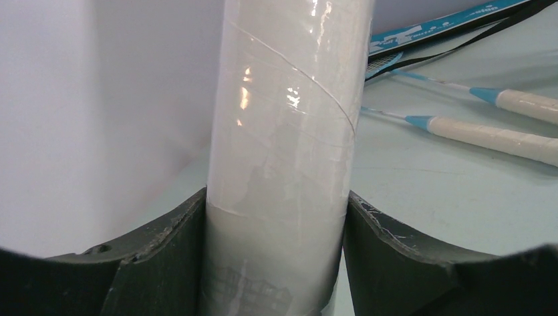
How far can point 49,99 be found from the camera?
0.556 meters

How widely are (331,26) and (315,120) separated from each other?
31 millimetres

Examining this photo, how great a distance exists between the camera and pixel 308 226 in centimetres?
9.9

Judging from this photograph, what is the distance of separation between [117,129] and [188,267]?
25.27 inches

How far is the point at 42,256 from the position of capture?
553mm

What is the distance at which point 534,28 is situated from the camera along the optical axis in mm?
475

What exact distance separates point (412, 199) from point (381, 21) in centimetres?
59.8

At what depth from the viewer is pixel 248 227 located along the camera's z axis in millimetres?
99

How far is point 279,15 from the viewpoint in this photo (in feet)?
0.293

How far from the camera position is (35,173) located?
54.3 cm

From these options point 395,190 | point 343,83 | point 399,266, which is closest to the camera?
point 399,266

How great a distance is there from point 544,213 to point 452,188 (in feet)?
0.269

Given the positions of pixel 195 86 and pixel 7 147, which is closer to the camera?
pixel 7 147

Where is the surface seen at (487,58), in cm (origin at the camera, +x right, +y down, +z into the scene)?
(35.1, -16.8, 47.5)

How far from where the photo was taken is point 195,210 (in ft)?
0.360

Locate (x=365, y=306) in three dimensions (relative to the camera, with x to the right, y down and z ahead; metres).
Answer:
(0.031, 0.053, 0.101)

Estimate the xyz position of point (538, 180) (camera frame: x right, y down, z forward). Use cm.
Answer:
(26.4, 2.3, 28.6)

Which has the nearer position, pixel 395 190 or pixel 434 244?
pixel 434 244

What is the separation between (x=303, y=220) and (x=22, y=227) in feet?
2.161

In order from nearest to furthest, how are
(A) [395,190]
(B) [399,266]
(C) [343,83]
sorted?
(B) [399,266] < (C) [343,83] < (A) [395,190]

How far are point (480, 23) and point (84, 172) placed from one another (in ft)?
2.800

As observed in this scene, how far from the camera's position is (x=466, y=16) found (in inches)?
23.38

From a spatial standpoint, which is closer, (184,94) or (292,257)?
(292,257)
